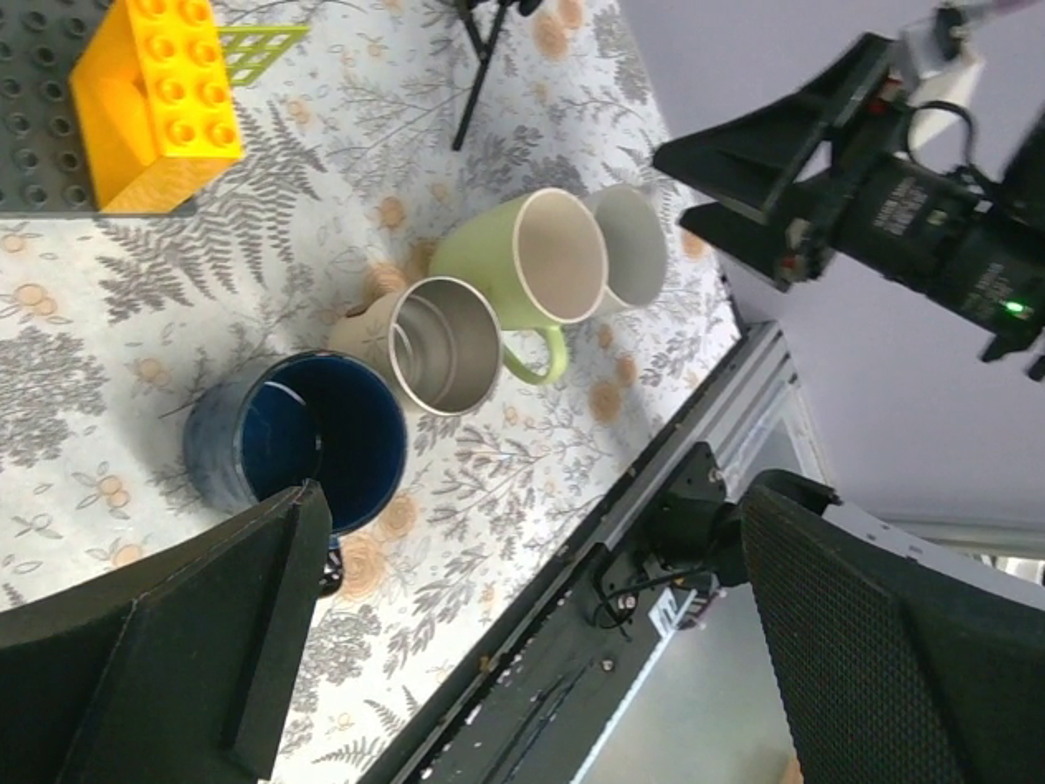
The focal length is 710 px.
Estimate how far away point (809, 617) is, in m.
0.109
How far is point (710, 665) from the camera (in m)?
0.697
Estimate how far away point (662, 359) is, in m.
0.669
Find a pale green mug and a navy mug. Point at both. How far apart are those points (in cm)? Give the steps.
Pale green mug: at (544, 260), depth: about 46.6 cm
Navy mug: at (301, 420), depth: about 40.8 cm
Offset in the image plane: about 17.4 cm
Depth offset = 46.6 - 40.8 = 5.8 cm
Distance = sqrt(offset in the image plane^2 + depth offset^2) = sqrt(17.4^2 + 5.8^2) = 18.3 cm
